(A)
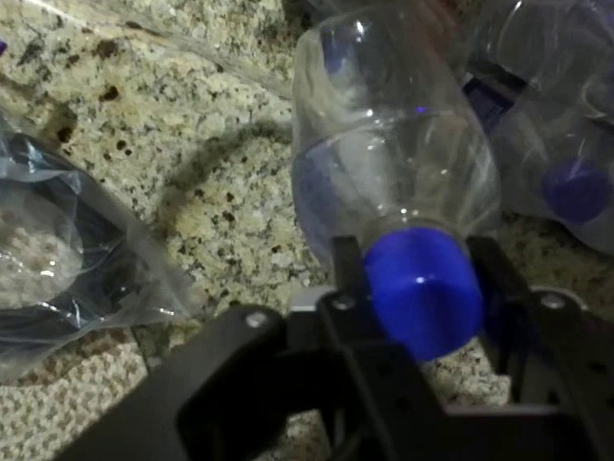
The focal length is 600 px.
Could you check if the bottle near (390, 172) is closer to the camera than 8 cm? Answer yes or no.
no

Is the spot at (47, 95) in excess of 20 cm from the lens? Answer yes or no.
yes

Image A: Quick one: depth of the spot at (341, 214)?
The spot at (341, 214) sits about 17.3 cm away.

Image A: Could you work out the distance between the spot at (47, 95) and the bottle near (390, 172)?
It comes to 22.3 cm.

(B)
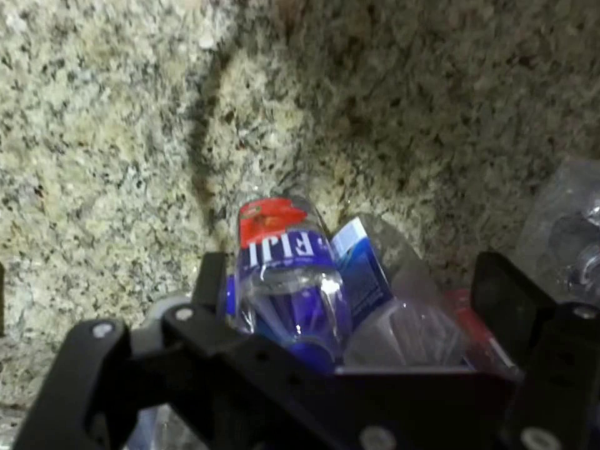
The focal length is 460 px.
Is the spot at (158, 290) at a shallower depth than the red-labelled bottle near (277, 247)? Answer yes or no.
no

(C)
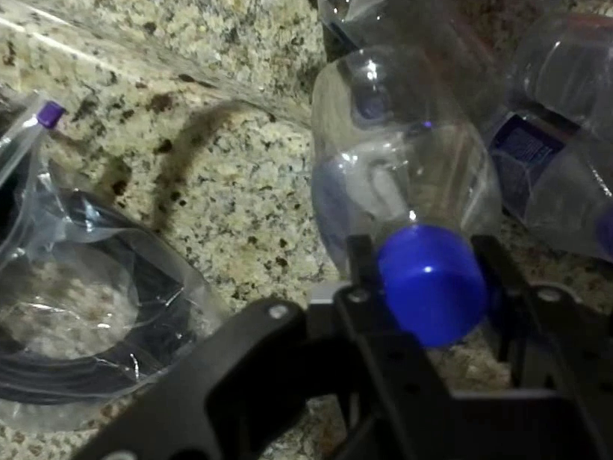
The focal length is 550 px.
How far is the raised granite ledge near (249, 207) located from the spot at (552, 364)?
Straight line: 22.7 cm.

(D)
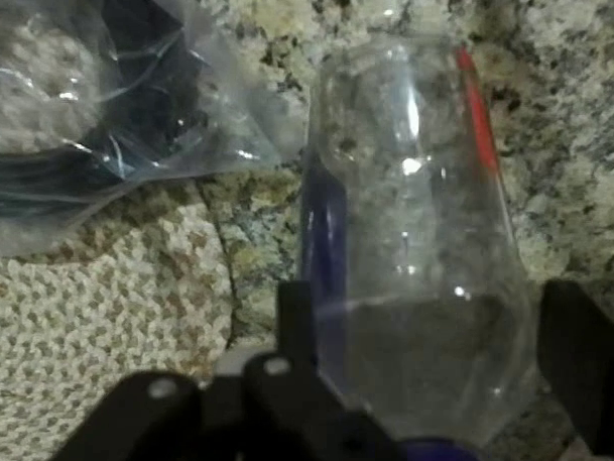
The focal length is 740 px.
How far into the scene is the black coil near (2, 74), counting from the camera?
28.2 cm or so.

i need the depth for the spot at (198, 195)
The spot at (198, 195) sits about 32.9 cm away.

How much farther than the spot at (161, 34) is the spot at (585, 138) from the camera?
By about 4.6 cm.

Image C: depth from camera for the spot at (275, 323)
Maybe 11.6 cm.

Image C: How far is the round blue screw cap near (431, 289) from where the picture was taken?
Estimated at 13.9 cm.

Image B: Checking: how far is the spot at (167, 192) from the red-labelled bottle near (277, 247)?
My estimate is 12.2 cm.

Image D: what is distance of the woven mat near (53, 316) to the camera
Maybe 38.1 cm.

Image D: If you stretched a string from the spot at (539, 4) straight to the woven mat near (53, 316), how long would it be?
Somewhere around 27.2 cm.

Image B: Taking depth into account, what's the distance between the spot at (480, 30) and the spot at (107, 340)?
Looks like 32.3 cm.

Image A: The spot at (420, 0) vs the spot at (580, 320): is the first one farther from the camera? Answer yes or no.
yes

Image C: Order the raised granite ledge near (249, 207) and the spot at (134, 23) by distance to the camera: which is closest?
It looks like the raised granite ledge near (249, 207) is nearer.

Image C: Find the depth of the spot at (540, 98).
The camera is 34.2 cm from the spot at (540, 98).

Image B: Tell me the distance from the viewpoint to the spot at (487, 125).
The spot at (487, 125) sits about 35.5 cm away.

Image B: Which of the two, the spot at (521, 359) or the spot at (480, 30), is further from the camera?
I'd go with the spot at (480, 30).

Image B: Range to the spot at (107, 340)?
The camera is 10.0 cm from the spot at (107, 340).

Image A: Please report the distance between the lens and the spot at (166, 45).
The depth is 31.4 cm.

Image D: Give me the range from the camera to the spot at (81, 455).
9.9 cm from the camera.

